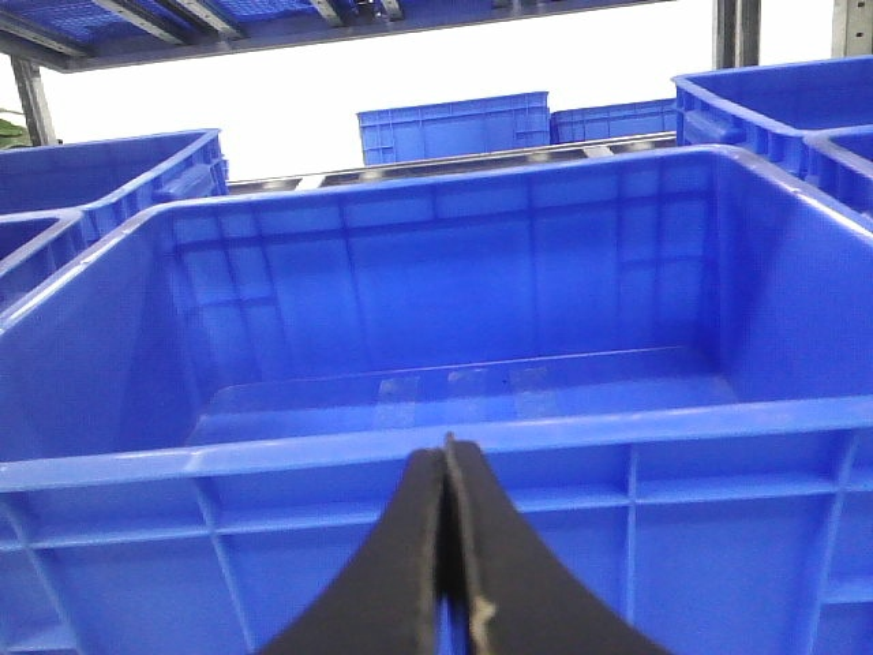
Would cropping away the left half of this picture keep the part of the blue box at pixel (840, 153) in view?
yes
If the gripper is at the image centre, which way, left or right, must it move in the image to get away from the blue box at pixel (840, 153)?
left
